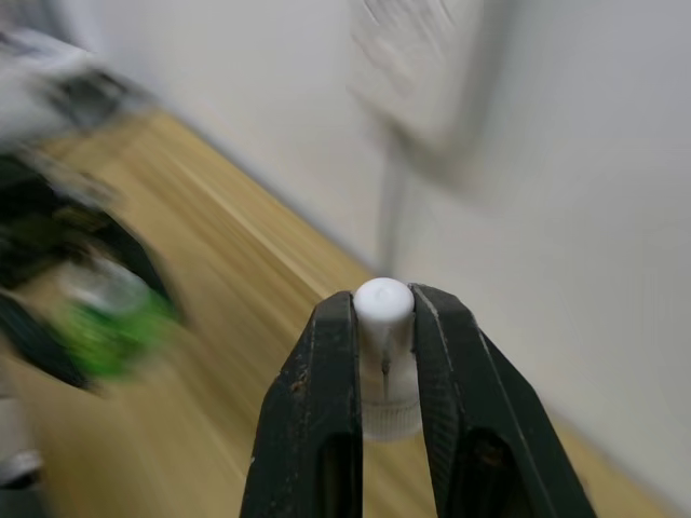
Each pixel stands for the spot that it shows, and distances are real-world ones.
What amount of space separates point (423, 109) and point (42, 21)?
2.985 feet

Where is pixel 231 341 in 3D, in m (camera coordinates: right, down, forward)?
(-0.095, 0.071, 0.354)

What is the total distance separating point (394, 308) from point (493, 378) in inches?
1.16

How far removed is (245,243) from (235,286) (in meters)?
0.058

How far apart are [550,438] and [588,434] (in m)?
0.293

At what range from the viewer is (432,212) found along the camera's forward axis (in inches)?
12.04

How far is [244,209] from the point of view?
18.63 inches

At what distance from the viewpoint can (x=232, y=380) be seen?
1.084 feet

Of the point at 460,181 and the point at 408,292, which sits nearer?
the point at 408,292

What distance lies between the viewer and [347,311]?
0.276 feet

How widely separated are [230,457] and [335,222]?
223mm

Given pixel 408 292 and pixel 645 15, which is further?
pixel 645 15

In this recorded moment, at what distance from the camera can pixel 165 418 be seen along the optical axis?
0.308 metres

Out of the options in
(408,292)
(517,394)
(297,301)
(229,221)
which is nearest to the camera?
(517,394)

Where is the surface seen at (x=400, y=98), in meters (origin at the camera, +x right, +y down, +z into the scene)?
(0.031, -0.088, 0.235)

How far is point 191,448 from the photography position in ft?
0.966

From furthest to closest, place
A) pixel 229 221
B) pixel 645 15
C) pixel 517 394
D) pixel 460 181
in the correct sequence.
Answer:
pixel 229 221
pixel 460 181
pixel 645 15
pixel 517 394

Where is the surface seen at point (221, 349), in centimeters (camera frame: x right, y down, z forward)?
(-10.2, 7.6, 34.8)

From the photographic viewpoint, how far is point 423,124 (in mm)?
229

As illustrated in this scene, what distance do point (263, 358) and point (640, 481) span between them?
0.282 m

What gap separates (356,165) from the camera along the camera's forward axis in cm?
34.5

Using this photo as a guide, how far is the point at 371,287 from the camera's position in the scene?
0.321 feet
